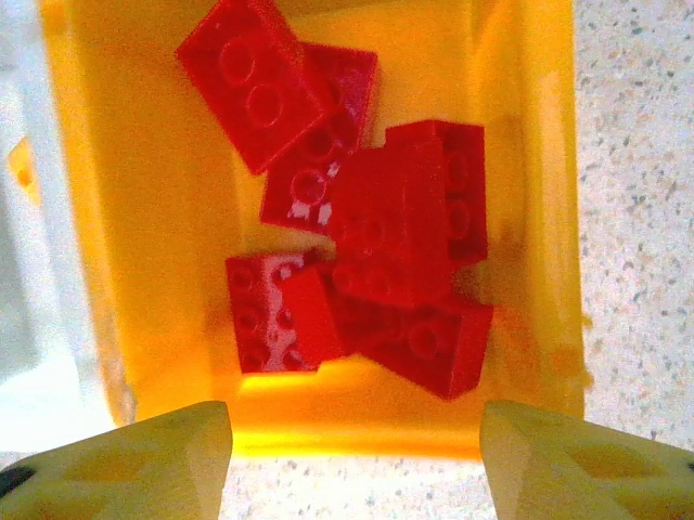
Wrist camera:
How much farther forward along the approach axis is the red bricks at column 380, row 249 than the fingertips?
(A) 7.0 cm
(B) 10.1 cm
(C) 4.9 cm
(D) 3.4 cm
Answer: C
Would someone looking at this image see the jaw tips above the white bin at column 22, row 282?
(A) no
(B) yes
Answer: A
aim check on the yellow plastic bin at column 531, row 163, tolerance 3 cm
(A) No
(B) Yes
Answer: A
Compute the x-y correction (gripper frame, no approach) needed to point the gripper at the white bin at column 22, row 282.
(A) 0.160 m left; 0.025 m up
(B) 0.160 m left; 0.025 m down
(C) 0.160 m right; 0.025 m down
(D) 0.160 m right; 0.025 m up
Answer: B
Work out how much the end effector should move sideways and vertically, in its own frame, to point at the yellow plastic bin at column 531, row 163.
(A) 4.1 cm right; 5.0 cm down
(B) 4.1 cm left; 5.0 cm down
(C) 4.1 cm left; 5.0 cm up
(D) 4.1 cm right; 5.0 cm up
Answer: D
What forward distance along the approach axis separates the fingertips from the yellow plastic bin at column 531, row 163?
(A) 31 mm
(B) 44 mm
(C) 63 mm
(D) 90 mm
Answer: A
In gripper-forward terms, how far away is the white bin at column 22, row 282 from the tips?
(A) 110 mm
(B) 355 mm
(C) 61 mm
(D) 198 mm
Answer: A
